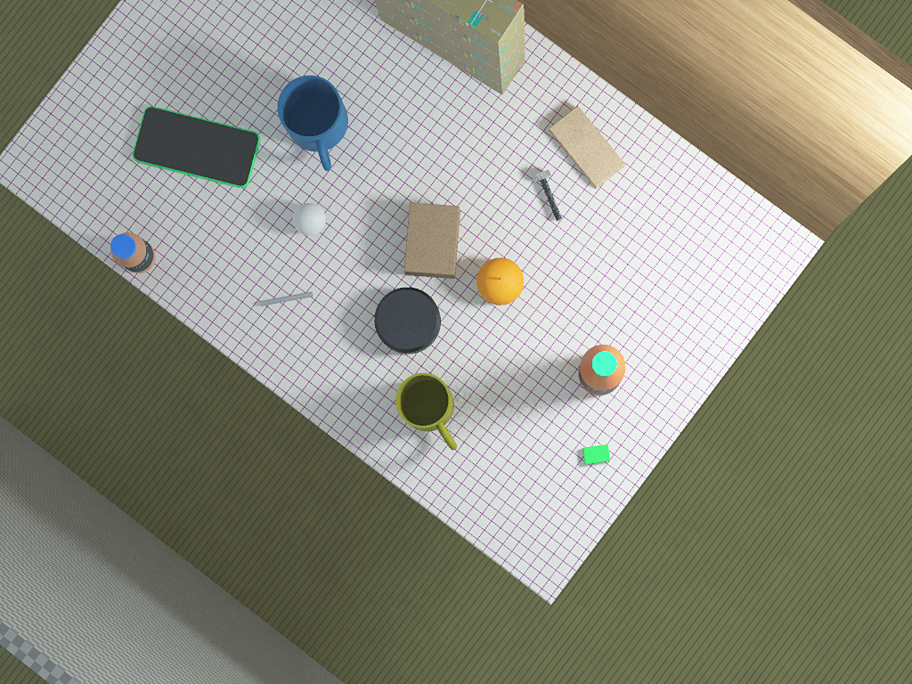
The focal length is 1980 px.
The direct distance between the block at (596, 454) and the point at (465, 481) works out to 0.6 feet.
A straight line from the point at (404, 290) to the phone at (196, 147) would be 1.1 feet long.
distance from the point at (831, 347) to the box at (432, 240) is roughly 3.7 feet
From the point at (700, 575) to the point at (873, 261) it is 2.0 feet.
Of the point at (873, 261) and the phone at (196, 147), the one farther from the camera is the point at (873, 261).
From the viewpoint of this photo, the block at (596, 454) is 8.4 feet away.
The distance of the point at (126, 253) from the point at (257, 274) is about 0.6 feet.
